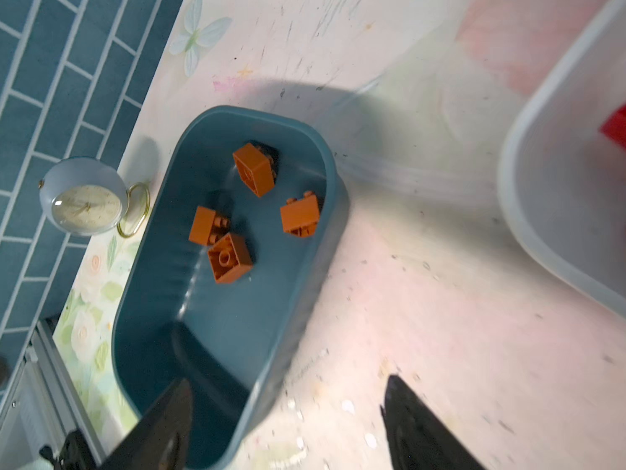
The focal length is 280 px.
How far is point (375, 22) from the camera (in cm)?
24.4
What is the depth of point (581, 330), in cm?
15.3
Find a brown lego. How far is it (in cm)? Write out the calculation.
Pixel: (229, 255)
Opposite edges: (210, 265), (248, 251)
Apparent span = sqrt((248 - 210)**2 + (265 - 251)**2) = 40 px
Physical span ~ 3.8 cm
Distance = focal length * physical span / apparent span = 280 * 3.8 / 40 = 26.6 cm
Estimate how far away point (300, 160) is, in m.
0.246
